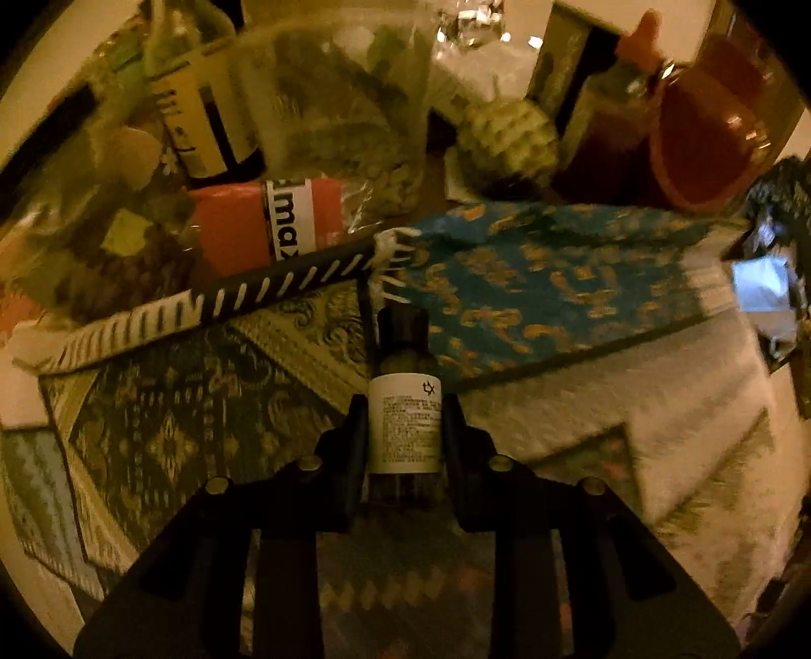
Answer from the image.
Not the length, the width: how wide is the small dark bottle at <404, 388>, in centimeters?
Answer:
It's about 2.6 centimeters across.
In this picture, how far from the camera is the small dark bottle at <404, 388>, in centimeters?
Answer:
Looks like 11.1 centimeters.
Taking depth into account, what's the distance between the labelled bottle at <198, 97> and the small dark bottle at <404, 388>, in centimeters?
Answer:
Best guess: 20.5 centimeters.
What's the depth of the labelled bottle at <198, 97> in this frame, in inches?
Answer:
4.6 inches.
